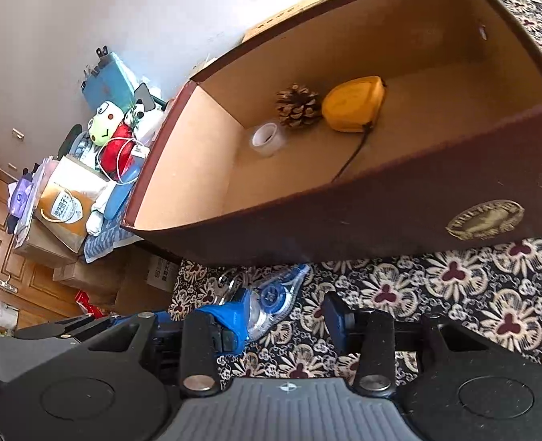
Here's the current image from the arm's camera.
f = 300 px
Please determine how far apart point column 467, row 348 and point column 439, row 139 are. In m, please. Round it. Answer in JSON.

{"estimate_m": 0.19}

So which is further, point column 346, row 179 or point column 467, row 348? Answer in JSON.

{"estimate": "point column 346, row 179"}

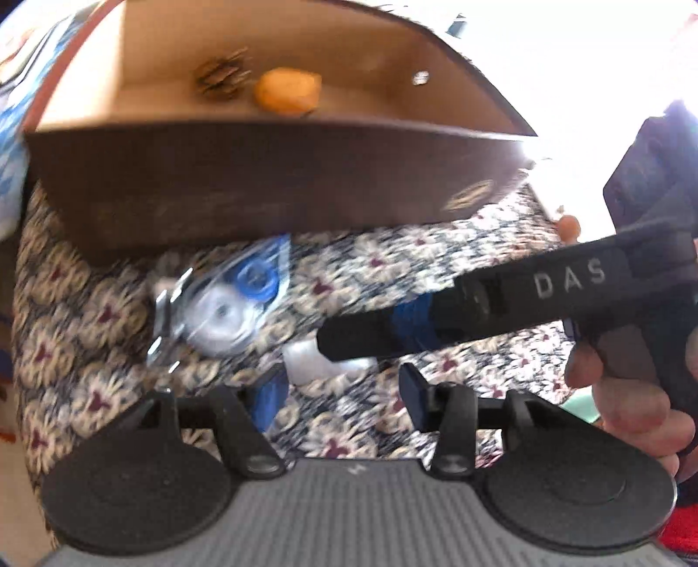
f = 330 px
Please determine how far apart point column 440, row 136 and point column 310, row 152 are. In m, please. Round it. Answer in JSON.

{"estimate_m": 0.06}

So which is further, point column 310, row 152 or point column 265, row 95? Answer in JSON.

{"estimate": "point column 265, row 95"}

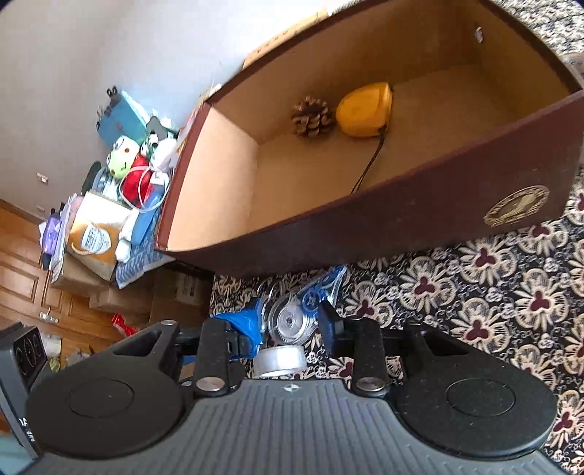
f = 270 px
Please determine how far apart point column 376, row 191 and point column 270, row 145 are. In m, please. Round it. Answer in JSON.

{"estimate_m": 0.28}

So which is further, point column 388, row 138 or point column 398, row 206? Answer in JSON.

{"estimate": "point column 388, row 138"}

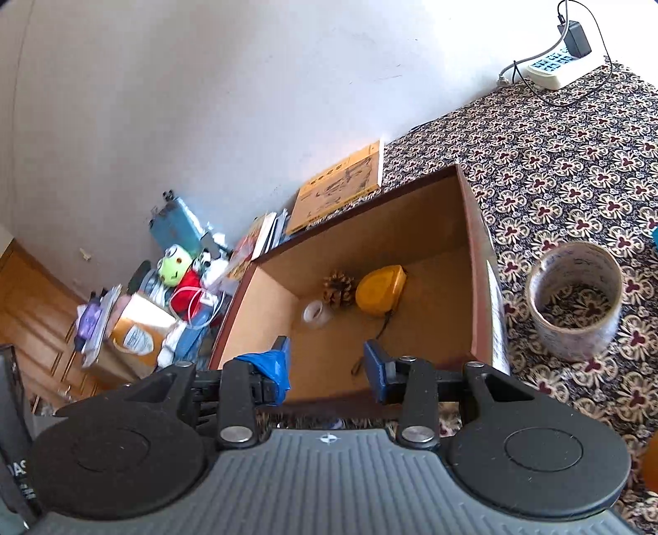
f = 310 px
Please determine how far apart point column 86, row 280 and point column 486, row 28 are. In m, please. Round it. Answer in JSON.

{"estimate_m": 2.28}

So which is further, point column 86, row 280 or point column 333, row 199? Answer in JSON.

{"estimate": "point column 86, row 280"}

